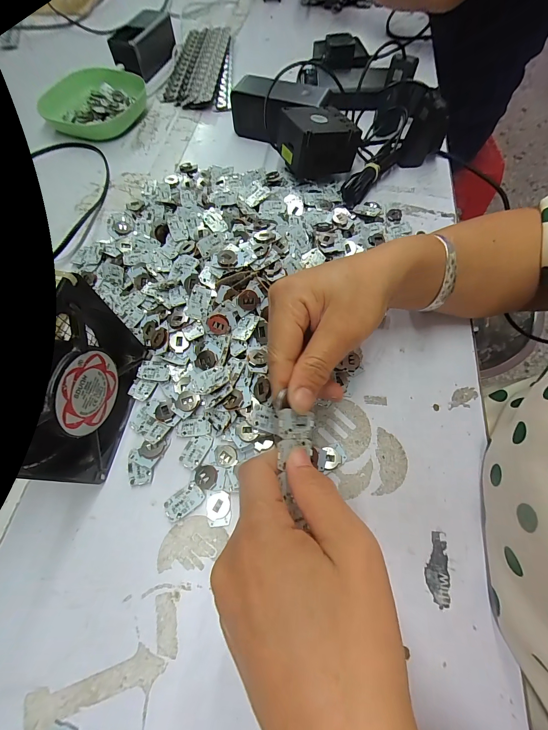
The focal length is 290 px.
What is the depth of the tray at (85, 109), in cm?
45.6
